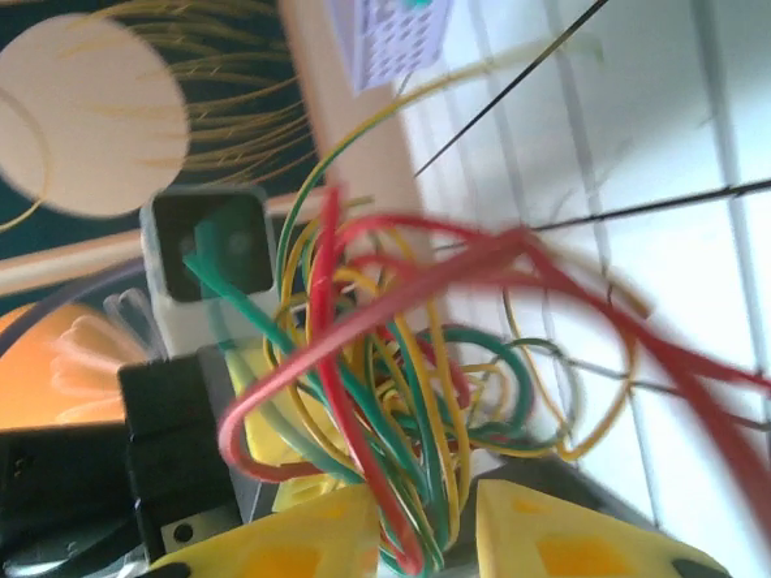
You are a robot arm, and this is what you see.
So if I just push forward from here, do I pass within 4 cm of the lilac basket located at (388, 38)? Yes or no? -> no
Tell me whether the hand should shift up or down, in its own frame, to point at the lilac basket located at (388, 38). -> up
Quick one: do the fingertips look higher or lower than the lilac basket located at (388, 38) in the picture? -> lower
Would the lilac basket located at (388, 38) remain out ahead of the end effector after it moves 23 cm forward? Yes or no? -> yes
